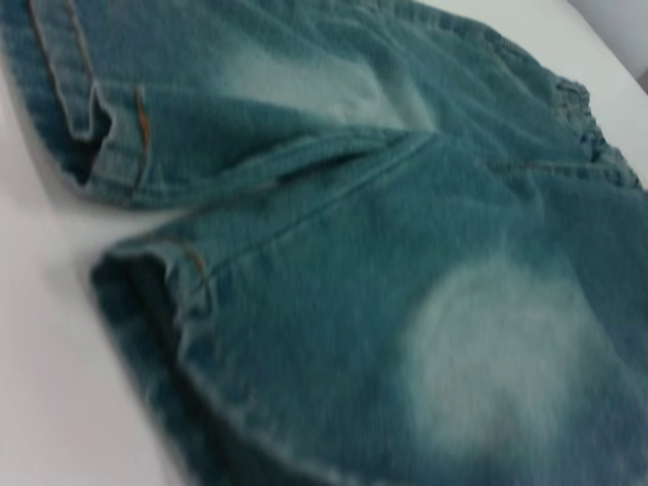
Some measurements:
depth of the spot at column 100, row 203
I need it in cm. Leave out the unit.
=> 22.9
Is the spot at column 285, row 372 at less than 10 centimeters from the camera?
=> No.
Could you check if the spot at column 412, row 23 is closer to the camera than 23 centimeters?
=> No.
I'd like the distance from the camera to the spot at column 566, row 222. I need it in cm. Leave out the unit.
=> 42.1
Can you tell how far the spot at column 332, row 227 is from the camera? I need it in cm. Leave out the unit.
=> 27.4
